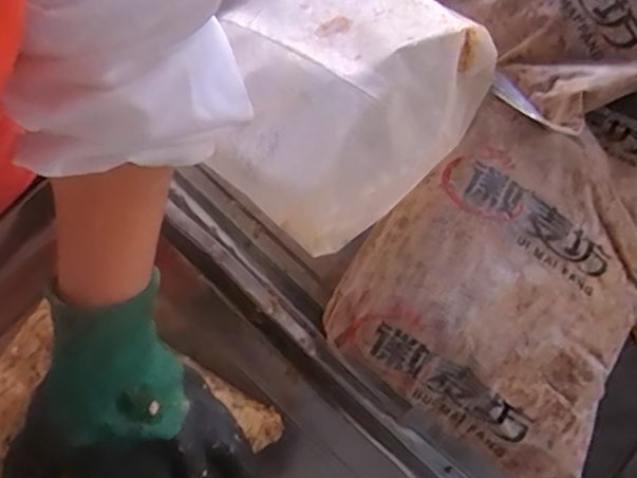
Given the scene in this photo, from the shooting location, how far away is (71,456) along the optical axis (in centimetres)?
37.4

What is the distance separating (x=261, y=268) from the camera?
1.576 feet

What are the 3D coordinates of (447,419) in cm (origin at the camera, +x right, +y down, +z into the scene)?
(9.1, 12.5, 43.0)

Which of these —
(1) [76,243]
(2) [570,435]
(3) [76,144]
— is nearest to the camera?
(3) [76,144]

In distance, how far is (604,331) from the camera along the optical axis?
0.426 m

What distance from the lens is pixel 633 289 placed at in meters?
0.446

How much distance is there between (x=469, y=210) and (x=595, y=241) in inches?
3.95

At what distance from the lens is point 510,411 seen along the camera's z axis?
0.411 metres

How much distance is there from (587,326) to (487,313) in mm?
78

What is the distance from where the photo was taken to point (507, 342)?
40.5 centimetres

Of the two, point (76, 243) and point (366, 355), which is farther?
point (366, 355)

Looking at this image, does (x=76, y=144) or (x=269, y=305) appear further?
(x=269, y=305)

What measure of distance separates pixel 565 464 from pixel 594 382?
0.193ft

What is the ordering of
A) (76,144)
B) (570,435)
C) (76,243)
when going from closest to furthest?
(76,144) → (76,243) → (570,435)

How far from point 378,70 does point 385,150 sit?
0.053 metres

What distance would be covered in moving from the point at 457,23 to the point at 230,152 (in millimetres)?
181

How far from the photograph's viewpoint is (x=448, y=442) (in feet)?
1.431

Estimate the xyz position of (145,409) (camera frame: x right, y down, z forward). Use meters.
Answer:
(-0.105, 0.103, 0.382)

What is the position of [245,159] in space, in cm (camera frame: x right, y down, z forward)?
(-5.0, -5.6, 41.4)

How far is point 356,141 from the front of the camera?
0.382m

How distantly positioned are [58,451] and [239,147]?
0.219 meters

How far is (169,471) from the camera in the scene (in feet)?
1.239

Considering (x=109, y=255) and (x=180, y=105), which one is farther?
(x=109, y=255)
